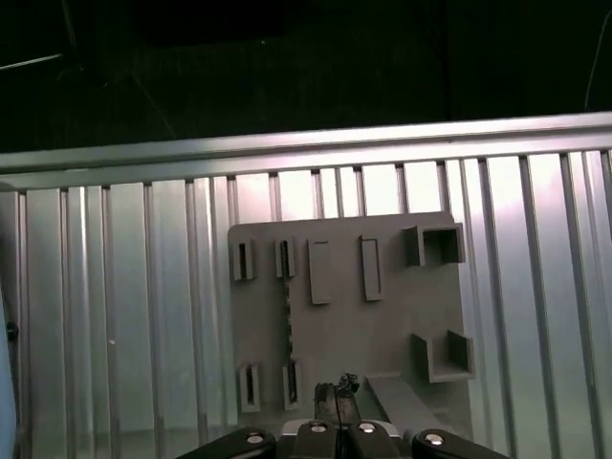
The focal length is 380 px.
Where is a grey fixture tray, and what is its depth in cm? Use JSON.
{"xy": [373, 281], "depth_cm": 33.5}
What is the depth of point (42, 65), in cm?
118.5
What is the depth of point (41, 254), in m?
0.347
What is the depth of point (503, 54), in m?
1.198
